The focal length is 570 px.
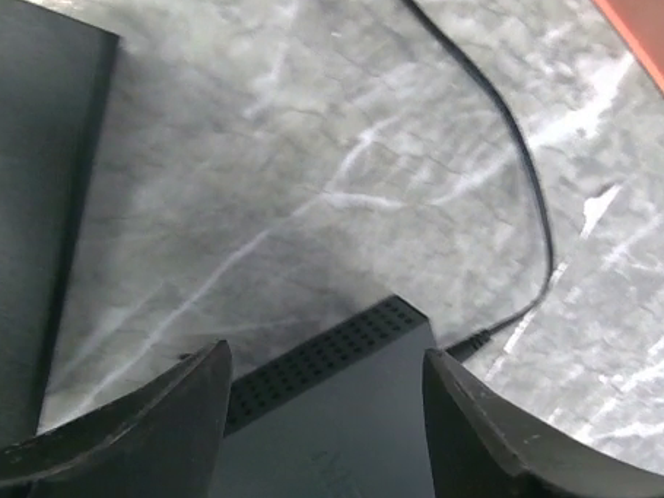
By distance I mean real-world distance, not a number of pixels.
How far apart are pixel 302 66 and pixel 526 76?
0.274ft

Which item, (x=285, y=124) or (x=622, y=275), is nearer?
(x=285, y=124)

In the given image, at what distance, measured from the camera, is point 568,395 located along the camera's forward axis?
0.264 meters

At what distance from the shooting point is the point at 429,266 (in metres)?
0.210

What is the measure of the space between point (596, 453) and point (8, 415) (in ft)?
0.408

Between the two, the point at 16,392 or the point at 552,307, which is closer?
the point at 16,392

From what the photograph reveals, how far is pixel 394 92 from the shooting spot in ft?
0.608

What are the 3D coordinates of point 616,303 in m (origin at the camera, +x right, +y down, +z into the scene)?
(0.132, 0.025, 0.258)

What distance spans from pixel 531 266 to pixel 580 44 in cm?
8.4

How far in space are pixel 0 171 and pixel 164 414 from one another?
0.061 metres

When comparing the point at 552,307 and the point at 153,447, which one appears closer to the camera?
the point at 153,447

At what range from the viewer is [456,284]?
0.217 m

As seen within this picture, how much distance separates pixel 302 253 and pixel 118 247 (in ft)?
0.185

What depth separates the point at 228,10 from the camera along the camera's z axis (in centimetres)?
15.9

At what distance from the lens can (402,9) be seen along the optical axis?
17.8 centimetres

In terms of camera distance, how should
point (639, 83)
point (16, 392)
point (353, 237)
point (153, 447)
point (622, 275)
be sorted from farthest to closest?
1. point (622, 275)
2. point (639, 83)
3. point (353, 237)
4. point (16, 392)
5. point (153, 447)

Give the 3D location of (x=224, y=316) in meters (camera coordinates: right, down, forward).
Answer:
(-0.035, 0.022, 0.183)

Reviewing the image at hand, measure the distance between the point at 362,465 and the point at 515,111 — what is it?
0.135m

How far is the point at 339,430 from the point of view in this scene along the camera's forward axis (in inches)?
7.20

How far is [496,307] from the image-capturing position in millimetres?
229

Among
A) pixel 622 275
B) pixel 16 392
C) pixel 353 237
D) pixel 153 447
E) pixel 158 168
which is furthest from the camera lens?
pixel 622 275

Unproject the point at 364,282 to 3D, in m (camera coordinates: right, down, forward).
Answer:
(0.011, 0.012, 0.201)

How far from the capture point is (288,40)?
6.61 inches
